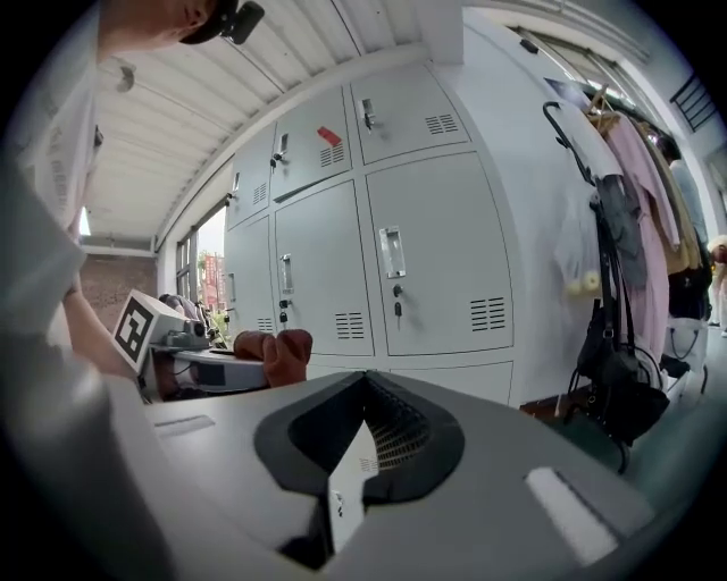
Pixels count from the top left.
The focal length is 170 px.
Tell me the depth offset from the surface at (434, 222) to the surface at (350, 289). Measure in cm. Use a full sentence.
The range offset of the surface at (350, 289) beyond the surface at (434, 222) is 6.4cm.
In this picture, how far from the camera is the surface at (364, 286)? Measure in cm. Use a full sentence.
In camera coordinates, the surface at (364, 286) has a depth of 37.2cm.
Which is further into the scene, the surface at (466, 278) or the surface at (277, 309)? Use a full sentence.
Between the surface at (466, 278) and the surface at (277, 309), the more distant from the lens is the surface at (277, 309).
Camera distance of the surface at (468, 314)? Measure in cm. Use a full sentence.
The z-distance from the camera to the surface at (468, 314) is 30.1cm.
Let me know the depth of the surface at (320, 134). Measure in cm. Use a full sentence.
Measured from the camera, the surface at (320, 134) is 40.5cm away.
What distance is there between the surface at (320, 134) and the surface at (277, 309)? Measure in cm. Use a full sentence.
The vector from the surface at (320, 134) to the surface at (277, 309) has a length of 54.2cm.
